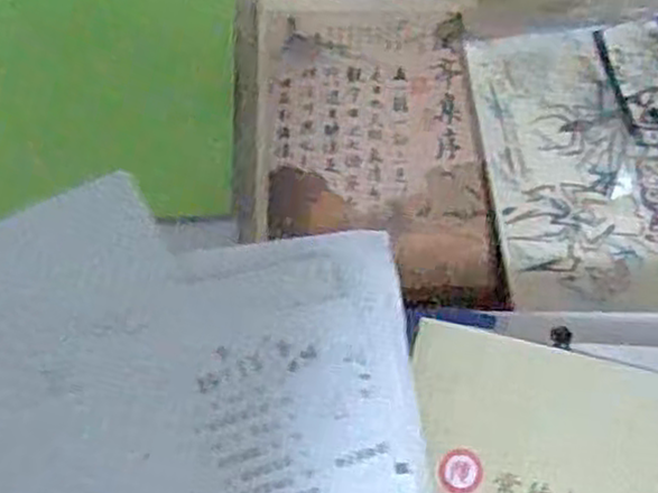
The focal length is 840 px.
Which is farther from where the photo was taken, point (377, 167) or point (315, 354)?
point (377, 167)

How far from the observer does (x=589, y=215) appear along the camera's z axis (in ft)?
1.54

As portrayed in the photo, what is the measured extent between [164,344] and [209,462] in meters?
0.04

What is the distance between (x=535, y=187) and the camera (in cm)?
47.5

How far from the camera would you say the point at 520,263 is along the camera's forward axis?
1.511ft

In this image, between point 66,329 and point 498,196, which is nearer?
point 66,329

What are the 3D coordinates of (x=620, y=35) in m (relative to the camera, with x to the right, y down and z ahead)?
(0.174, -0.126, 0.494)

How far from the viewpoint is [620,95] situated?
1.601ft

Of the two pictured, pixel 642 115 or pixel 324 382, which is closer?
pixel 324 382

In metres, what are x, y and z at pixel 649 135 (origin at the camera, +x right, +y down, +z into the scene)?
(0.187, -0.065, 0.481)

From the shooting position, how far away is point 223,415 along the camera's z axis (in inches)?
11.07

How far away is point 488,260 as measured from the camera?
1.542 ft

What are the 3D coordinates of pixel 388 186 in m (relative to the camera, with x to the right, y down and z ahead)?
(0.035, -0.035, 0.491)

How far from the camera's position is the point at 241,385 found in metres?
0.28

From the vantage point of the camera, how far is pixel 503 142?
0.48 metres

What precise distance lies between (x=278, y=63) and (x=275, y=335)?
0.27 m

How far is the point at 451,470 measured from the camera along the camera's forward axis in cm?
30.0

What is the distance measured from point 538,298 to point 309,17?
219mm

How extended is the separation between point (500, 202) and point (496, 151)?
0.03m

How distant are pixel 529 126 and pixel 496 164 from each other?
0.03 metres

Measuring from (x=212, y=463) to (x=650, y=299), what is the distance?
0.907ft
